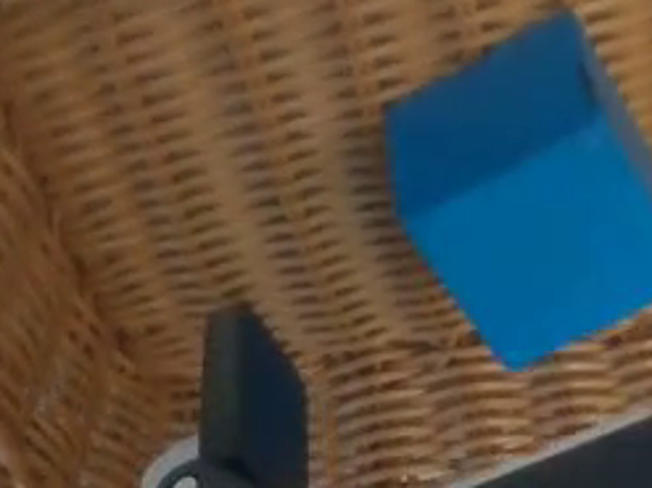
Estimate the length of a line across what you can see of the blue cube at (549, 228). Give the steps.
True size ≈ 6.9 cm
Edges: (460, 68), (605, 329)
Size in the image = √((605 - 460)² + (329 - 68)²) = 299 px
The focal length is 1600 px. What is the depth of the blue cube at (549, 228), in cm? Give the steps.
Distance = focal length · true size / size in the image = 1600 · 6.9 / 299 = 36.9 cm
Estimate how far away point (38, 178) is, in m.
0.396
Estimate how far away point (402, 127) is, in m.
0.376
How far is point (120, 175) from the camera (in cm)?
39.7
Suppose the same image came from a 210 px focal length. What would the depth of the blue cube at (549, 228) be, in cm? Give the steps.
Distance = focal length · true size / size in the image = 210 · 6.9 / 299 = 4.8 cm
